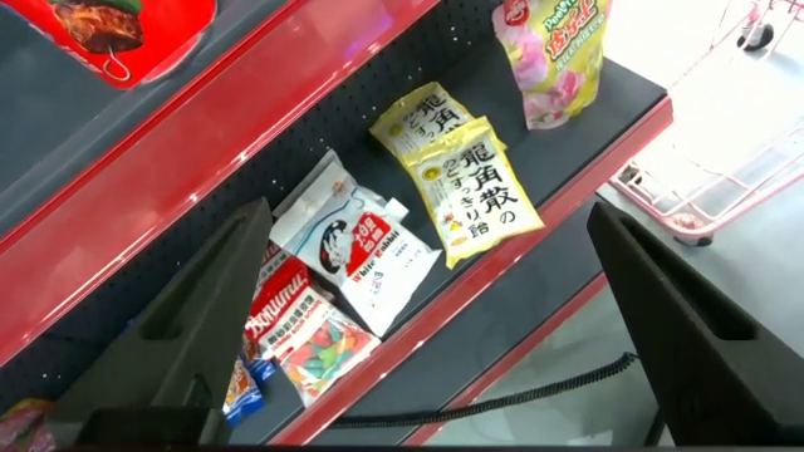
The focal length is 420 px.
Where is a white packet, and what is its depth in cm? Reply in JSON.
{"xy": [336, 230], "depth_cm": 56.8}
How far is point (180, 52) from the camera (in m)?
0.179
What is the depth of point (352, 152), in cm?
67.4
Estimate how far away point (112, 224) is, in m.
0.191
